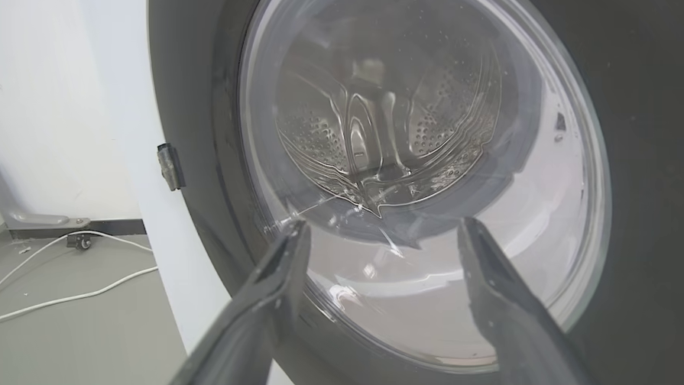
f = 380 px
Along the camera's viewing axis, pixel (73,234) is 112.4 centimeters out.
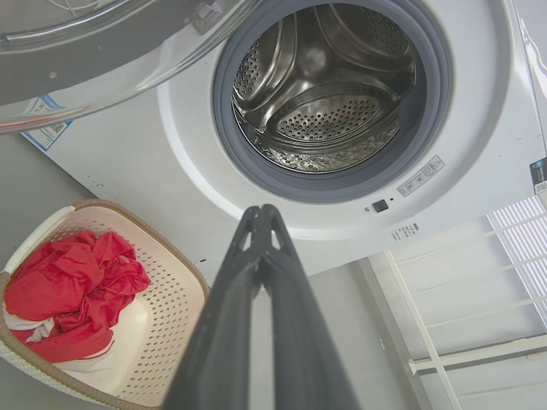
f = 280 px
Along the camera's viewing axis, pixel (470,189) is 45.6 centimeters out.
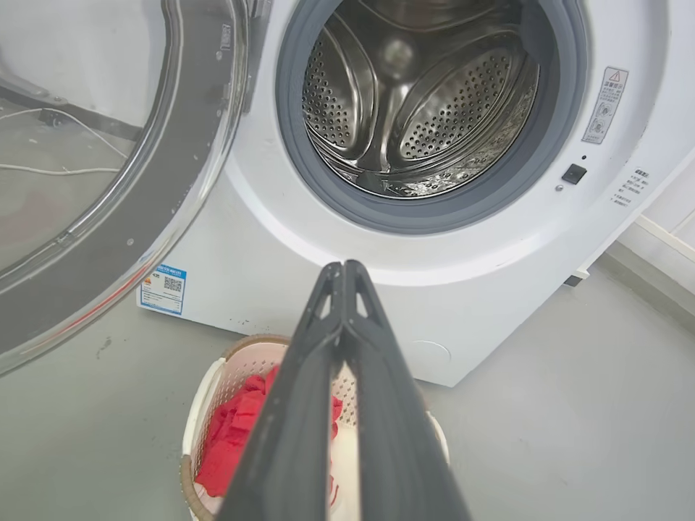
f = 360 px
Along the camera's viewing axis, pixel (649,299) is 147.3 centimeters out.
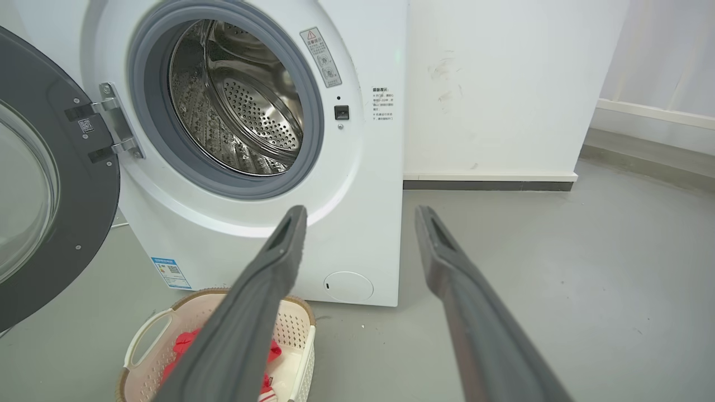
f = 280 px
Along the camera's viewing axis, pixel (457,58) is 87.6 centimeters out.
